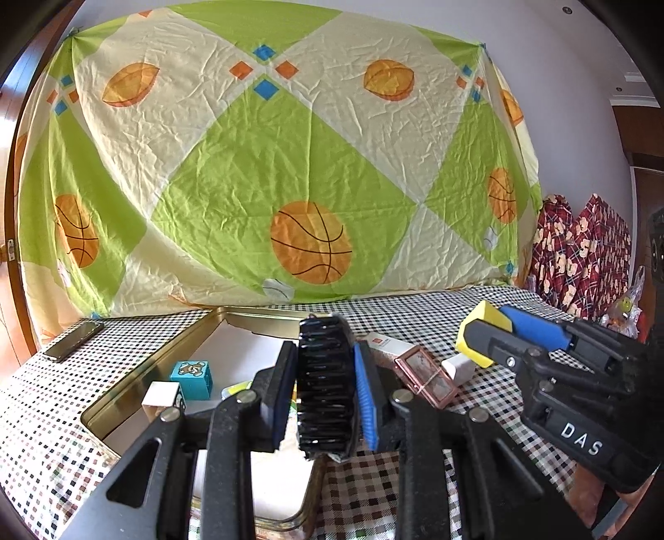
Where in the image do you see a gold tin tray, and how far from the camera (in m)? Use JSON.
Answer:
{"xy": [141, 386], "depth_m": 0.198}

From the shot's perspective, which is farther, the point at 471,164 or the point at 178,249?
the point at 471,164

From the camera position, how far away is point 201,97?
13.14 inches

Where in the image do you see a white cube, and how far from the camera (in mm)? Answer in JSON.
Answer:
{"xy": [159, 397], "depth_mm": 177}

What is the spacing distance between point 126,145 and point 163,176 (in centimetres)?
11.9

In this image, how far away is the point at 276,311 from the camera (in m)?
0.364

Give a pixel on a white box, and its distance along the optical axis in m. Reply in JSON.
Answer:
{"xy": [386, 345], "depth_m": 0.310}

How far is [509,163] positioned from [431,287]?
18.11 inches

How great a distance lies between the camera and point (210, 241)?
0.423 metres

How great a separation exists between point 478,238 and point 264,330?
0.551 meters

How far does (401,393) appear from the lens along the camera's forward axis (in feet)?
0.259

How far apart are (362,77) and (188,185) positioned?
41.3cm

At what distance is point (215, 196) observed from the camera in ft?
1.309

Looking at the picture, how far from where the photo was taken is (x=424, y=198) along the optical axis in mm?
498

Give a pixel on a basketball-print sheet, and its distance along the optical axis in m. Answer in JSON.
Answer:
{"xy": [291, 187], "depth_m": 0.427}

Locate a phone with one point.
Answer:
[72, 341]

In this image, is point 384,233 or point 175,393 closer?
point 175,393

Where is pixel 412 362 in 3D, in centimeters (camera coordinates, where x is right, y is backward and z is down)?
(9.1, -24.2, 8.1)

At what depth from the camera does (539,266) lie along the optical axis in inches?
24.73

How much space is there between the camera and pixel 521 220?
24.02 inches

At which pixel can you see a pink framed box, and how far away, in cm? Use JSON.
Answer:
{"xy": [425, 380], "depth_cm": 22.8}

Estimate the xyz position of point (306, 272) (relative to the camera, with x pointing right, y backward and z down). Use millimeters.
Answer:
(-33, -477, -21)
